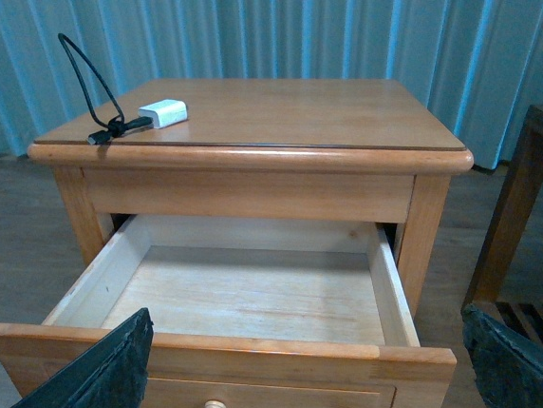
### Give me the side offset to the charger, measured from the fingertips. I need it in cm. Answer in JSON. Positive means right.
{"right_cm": -13.6}

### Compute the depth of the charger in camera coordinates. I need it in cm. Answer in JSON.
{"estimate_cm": 44.7}

